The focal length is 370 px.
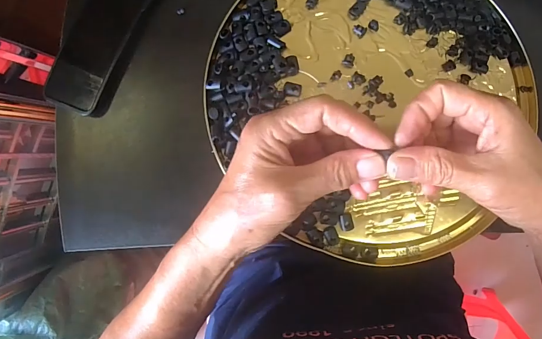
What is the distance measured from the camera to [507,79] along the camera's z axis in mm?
296

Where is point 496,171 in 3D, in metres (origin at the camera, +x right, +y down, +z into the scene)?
(0.124, -0.005, 0.178)

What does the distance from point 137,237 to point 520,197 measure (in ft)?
1.02

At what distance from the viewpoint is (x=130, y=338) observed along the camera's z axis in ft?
0.88

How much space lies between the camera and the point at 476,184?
186mm

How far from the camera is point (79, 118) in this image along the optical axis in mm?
330

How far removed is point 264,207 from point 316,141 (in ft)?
0.19

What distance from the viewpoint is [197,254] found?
0.24m

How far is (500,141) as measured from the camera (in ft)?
0.60

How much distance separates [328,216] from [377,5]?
0.20 metres

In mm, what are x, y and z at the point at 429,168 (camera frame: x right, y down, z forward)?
(91, -3, 199)

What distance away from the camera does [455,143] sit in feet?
0.78

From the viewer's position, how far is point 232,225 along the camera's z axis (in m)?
0.23

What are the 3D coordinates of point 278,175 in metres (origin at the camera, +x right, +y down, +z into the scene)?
(0.004, 0.004, 0.219)

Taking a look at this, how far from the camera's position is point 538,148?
17.4 cm
